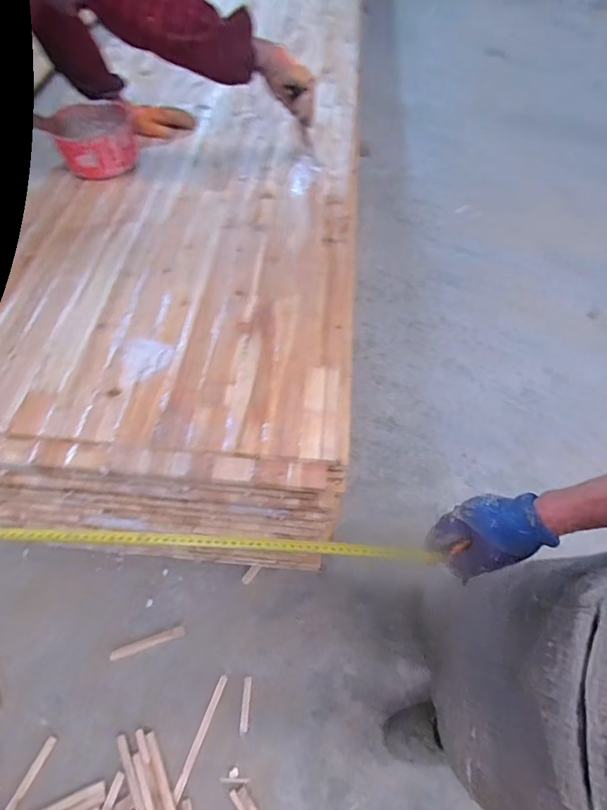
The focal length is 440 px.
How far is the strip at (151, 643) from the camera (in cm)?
110.4
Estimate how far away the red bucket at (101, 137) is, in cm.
104.7
